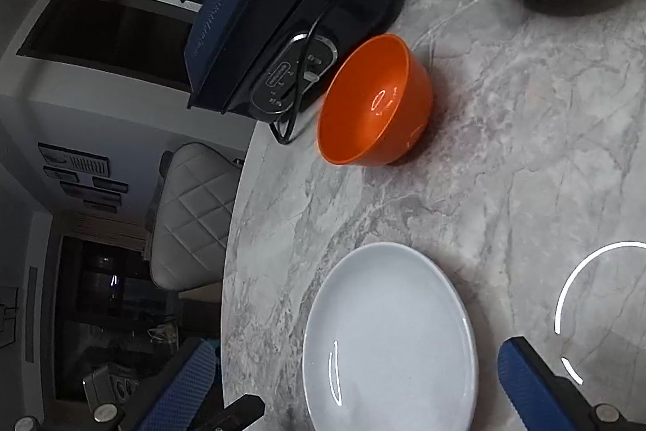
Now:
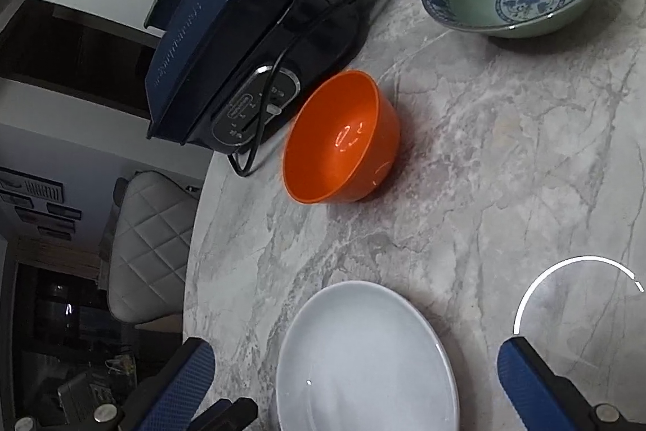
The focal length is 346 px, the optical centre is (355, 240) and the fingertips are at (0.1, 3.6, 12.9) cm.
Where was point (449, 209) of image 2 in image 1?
[481, 172]
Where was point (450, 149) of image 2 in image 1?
[483, 111]
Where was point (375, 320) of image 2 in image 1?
[401, 285]
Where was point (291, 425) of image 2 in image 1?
[314, 393]
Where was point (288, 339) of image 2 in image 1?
[316, 305]
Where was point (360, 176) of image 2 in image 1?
[392, 138]
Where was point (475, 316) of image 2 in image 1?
[503, 283]
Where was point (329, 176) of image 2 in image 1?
[363, 139]
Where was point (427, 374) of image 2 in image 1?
[449, 343]
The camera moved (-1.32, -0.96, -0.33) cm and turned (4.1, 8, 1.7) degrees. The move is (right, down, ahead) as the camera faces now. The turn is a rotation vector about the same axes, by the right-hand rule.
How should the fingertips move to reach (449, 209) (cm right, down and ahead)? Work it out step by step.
Match in image 1: (481, 172)
Lens distortion: too large to triangulate
Estimated depth ≈ 22.1 cm
Right of the camera ≈ 6.2 cm
Down from the camera ≈ -2.0 cm
Offset = (right, down, depth) - fingertips = (6.2, -2.0, 22.1) - (0.1, 3.6, 12.9) = (6.1, -5.6, 9.2) cm
Between the fingers? no
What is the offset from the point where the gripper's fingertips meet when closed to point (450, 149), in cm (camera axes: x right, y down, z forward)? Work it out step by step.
Match in image 1: (483, 111)
Lens distortion: too large to triangulate
Estimated depth ≈ 22.9 cm
Right of the camera ≈ 6.7 cm
Down from the camera ≈ -6.4 cm
Offset = (right, down, depth) - fingertips = (6.7, -6.4, 22.9) - (0.1, 3.6, 12.9) = (6.6, -10.0, 10.0) cm
Between the fingers? no
